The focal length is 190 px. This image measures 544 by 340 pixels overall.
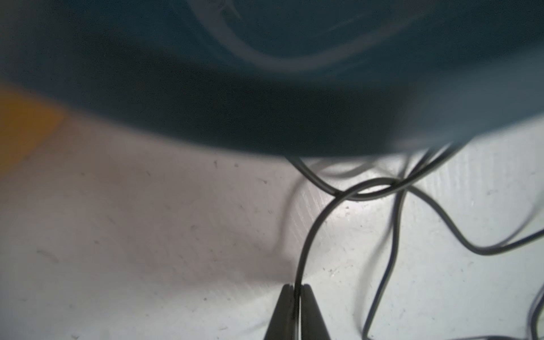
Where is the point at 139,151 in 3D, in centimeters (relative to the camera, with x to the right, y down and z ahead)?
(-5.6, -1.2, 7.0)

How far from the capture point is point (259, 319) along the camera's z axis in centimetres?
10.4

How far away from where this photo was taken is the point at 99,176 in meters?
0.07

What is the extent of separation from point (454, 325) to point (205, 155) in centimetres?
19.1

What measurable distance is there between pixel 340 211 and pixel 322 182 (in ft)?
0.06

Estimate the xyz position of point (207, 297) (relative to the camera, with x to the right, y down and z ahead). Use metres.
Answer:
(-0.042, 0.051, 0.093)

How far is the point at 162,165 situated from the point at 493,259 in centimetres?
18.9

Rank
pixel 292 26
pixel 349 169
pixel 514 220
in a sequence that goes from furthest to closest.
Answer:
pixel 514 220 > pixel 349 169 > pixel 292 26

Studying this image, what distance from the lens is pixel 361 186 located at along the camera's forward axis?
9.0 cm

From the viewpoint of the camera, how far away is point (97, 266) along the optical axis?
8.0 centimetres

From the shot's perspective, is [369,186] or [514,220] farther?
[514,220]

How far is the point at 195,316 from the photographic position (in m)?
0.10

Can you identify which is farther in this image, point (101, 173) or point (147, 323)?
point (147, 323)

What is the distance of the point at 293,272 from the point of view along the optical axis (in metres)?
0.10

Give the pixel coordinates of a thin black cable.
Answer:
(307, 244)

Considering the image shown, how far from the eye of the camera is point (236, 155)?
78mm

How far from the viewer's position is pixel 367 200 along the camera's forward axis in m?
0.09

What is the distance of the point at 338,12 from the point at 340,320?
14.2 centimetres
